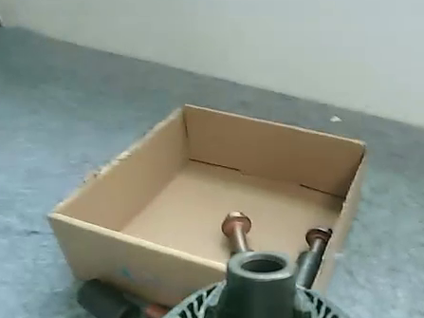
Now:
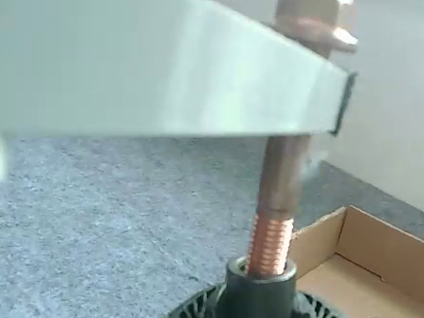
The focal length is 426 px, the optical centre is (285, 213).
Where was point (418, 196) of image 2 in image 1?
[271, 78]
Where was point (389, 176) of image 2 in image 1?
[237, 64]
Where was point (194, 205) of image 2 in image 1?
[22, 153]
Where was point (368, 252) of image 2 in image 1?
[221, 150]
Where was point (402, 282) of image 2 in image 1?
[261, 169]
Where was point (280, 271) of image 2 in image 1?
moved
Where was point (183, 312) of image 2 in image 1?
on the gripper
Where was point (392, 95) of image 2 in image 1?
out of view
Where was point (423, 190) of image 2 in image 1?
[273, 70]
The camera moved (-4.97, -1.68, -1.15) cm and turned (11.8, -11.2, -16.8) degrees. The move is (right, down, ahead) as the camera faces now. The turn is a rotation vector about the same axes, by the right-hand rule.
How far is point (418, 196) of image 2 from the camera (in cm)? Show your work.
Match in image 1: (271, 78)
Lens distortion: small
Corrected for the turn = (271, 78) rotated by (-11.8, 11.2, 16.8) degrees = (379, 181)
Parallax in x = 379 - 418 = -39 px
Pixels from centre = 379 - 285 = 94 px
Depth = (focal length * move right - pixels from centre * move ahead) / parallax = (426 * (-4.97) - 94 * (-1.15)) / (-39) = (-2117.22 - (-108.1)) / (-39) = -2009.12 / (-39) = 51.5 cm
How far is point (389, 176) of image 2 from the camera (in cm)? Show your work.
Match in image 1: (237, 64)
Lens distortion: small
Corrected for the turn = (237, 64) rotated by (-11.8, 11.2, 16.8) degrees = (351, 160)
Parallax in x = 351 - 389 = -38 px
Pixels from centre = 351 - 285 = 66 px
Depth = (focal length * move right - pixels from centre * move ahead) / parallax = (426 * (-4.97) - 66 * (-1.15)) / (-38) = (-2117.22 - (-75.9)) / (-38) = -2041.32 / (-38) = 53.7 cm
